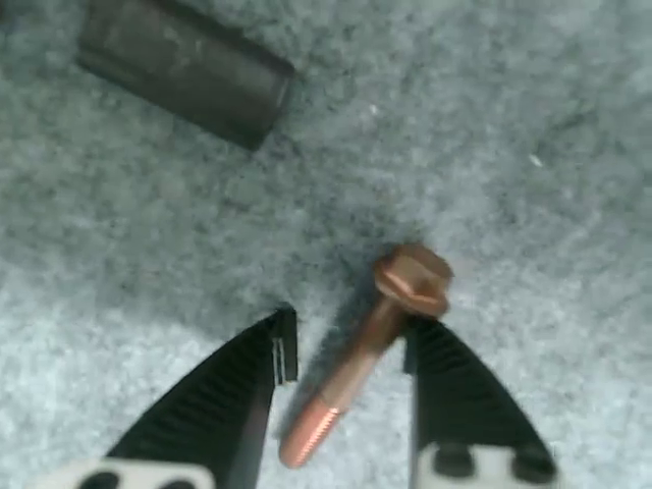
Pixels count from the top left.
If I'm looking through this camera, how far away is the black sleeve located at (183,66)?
7.8 centimeters.
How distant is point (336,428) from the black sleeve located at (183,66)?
10.8 centimeters.
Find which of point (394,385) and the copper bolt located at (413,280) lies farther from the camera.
Point (394,385).
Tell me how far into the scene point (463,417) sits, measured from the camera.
8.4 centimeters.
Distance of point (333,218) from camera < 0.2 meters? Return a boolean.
True
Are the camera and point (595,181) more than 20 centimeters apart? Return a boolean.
False
